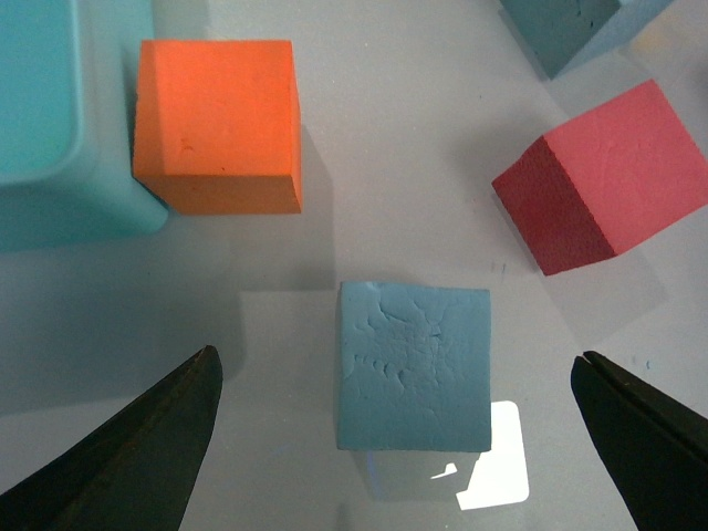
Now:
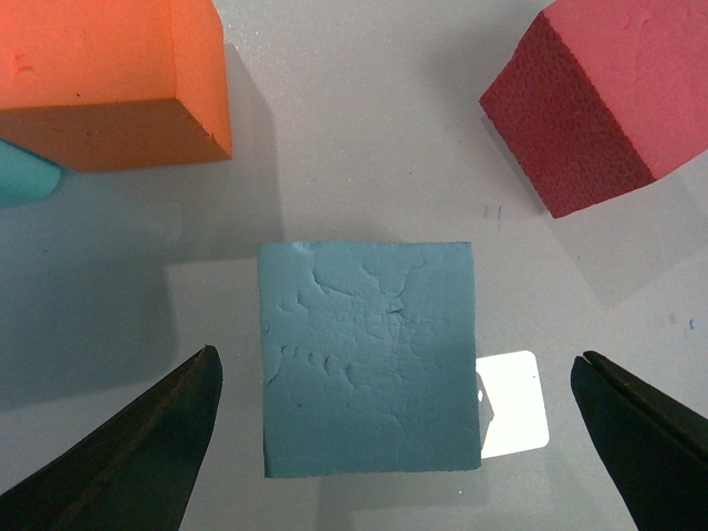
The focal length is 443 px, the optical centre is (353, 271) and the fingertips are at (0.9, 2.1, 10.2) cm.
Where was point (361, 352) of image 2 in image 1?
[410, 362]
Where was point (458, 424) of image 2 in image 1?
[476, 419]
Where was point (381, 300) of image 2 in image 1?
[425, 326]
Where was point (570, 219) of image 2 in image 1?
[557, 278]
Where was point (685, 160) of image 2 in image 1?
[637, 243]
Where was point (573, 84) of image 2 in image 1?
[562, 185]
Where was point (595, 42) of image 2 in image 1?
[578, 159]
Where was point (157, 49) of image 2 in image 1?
[280, 141]
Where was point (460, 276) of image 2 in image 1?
[481, 313]
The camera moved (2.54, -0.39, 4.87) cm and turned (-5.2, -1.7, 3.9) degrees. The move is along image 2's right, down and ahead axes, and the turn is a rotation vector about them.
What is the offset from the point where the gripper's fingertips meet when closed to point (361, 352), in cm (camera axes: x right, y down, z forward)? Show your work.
Same point in image 1: (410, 362)
Lens distortion: small
With the camera's turn undone = (410, 362) rotated by (5.2, 1.7, -3.9) degrees = (427, 317)
Parallax in x = 427 - 361 = 66 px
Pixels from centre = 427 - 353 = 74 px
Depth = (focal length · move right - pixels from centre · move ahead) / parallax = (443 · 2.54 - 74 · 4.87) / 66 = (1125.22 - 360.38) / 66 = 764.84 / 66 = 11.6 cm
Right of the camera = (x - centre x) · depth / focal length = (361 - 353) · 11.6 / 443 = 0.2 cm
Down from the camera = (y - centre y) · depth / focal length = (352 - 271) · 11.6 / 443 = 2.1 cm
Offset = (right, down, depth) - fingertips = (0.2, 2.1, 11.6) - (0.9, 2.1, 10.2) = (-0.7, 0.0, 1.4) cm
Is that point where the fingertips would close? maybe
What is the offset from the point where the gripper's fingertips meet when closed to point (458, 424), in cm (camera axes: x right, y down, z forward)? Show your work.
Same point in image 1: (476, 419)
Lens distortion: small
With the camera's turn undone = (476, 419) rotated by (5.2, 1.7, -3.9) degrees = (495, 368)
Parallax in y = 368 - 424 = -56 px
Pixels from centre = 368 - 271 = 97 px
Depth = (focal length · move down - pixels from centre · move ahead) / parallax = (443 · (-0.39) - 97 · 4.87) / (-56) = (-172.77 - 472.39) / (-56) = -645.16 / (-56) = 11.5 cm
Right of the camera = (x - centre x) · depth / focal length = (458 - 353) · 11.5 / 443 = 2.7 cm
Down from the camera = (y - centre y) · depth / focal length = (424 - 271) · 11.5 / 443 = 4.0 cm
Offset = (right, down, depth) - fingertips = (2.7, 4.0, 11.5) - (0.9, 2.1, 10.2) = (1.8, 1.9, 1.3) cm
Is that point where the fingertips would close? no
